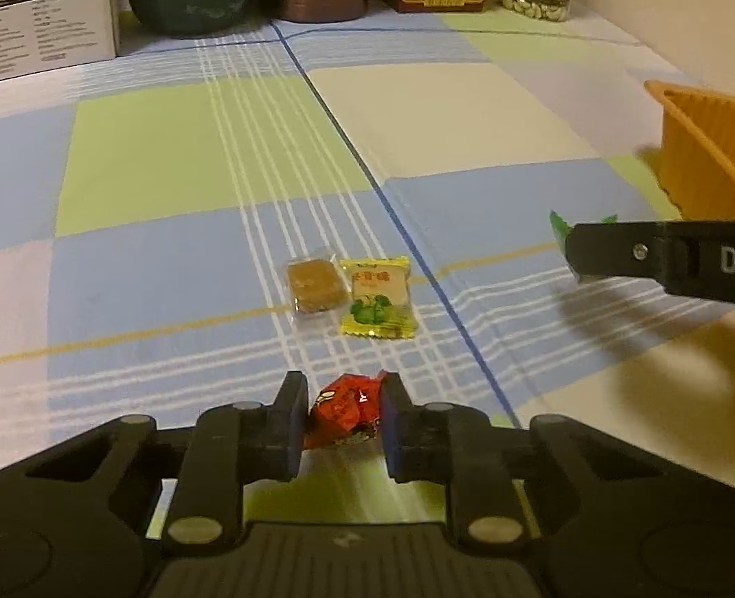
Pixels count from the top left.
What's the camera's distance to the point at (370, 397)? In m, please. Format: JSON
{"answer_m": 0.147}
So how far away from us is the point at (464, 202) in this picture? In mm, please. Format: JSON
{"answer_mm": 278}
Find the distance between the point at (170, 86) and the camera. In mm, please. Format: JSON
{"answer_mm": 327}
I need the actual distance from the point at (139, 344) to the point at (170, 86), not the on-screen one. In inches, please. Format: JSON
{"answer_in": 8.7}
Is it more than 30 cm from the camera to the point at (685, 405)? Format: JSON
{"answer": false}
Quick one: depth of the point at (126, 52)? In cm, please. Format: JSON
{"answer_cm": 35.8}
